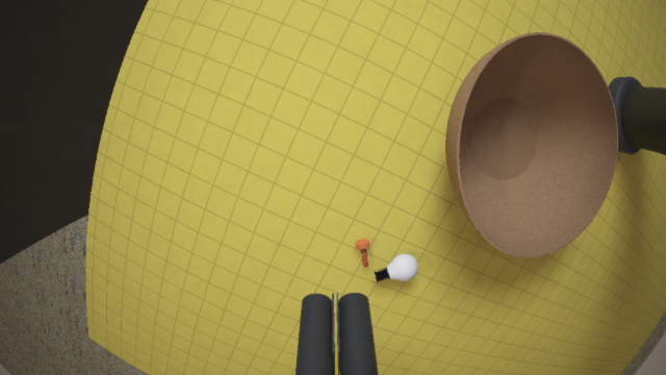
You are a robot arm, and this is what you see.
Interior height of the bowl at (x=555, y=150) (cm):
6.7
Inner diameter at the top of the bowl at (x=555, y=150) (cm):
15.9
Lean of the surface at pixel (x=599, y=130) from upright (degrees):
12
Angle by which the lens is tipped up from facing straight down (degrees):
14
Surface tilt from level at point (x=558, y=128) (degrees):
41
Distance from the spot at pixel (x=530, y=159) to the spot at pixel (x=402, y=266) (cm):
15.5
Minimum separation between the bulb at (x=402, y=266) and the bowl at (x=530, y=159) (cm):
6.2
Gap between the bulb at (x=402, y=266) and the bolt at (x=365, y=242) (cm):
0.6
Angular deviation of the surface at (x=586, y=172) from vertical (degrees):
22
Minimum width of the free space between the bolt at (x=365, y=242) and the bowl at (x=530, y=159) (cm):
8.2
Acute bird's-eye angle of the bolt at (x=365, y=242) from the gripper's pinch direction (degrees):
81
